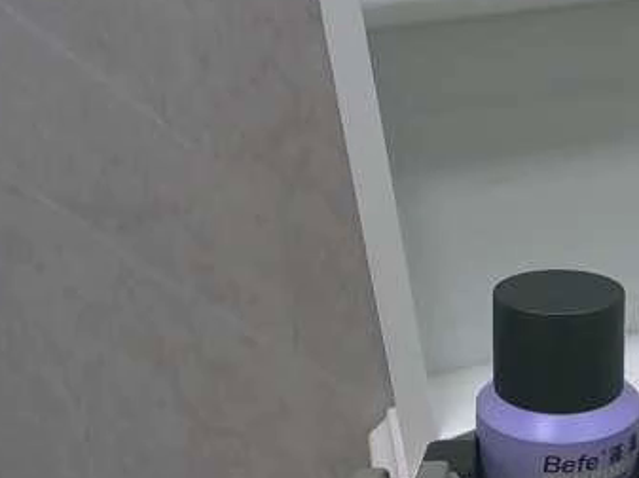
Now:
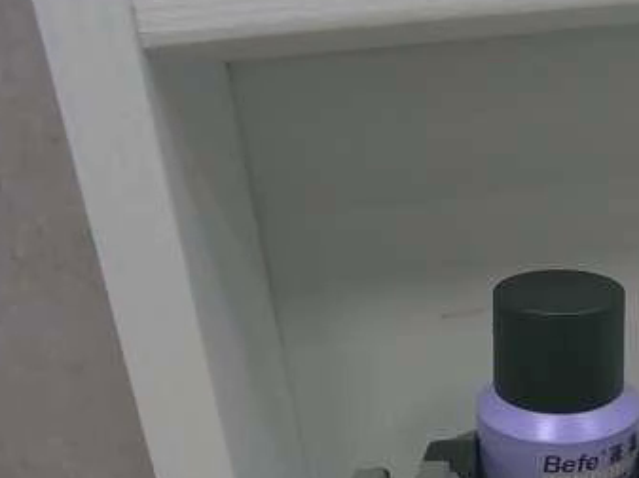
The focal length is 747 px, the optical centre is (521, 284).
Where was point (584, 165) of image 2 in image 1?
[564, 88]
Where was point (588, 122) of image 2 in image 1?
[565, 62]
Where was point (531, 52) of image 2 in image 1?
[530, 20]
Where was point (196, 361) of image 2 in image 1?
[383, 161]
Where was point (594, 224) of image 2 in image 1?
[571, 125]
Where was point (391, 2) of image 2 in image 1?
out of view
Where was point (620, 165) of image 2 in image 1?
[585, 88]
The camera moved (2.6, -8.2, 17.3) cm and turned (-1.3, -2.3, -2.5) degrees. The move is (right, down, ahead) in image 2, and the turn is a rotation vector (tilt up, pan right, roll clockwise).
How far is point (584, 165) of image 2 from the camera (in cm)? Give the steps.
In image 1: (564, 88)
Lens distortion: small
Without the rotation = (564, 88) rotated by (1.3, 2.3, 2.5) degrees = (604, 72)
Shift in y = 72 − 165 = -93 px
Pixels from centre = 72 − 284 = -212 px
Depth = (focal length × move down − pixels from centre × move ahead) ÷ shift = (747 × (-8.2) − (-212) × 17.3) ÷ (-93) = (-6125.4 − (-3667.6)) ÷ (-93) = -2457.8 ÷ (-93) = 26.4 cm
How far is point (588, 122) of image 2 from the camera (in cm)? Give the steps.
In image 1: (565, 62)
Lens distortion: small
Without the rotation = (565, 62) rotated by (1.3, 2.3, 2.5) degrees = (606, 45)
Shift in y = 45 − 122 = -77 px
Pixels from centre = 45 − 284 = -239 px
Depth = (focal length × move down − pixels from centre × move ahead) ÷ shift = (747 × (-8.2) − (-239) × 17.3) ÷ (-77) = (-6125.4 − (-4134.7)) ÷ (-77) = -1990.7 ÷ (-77) = 25.9 cm
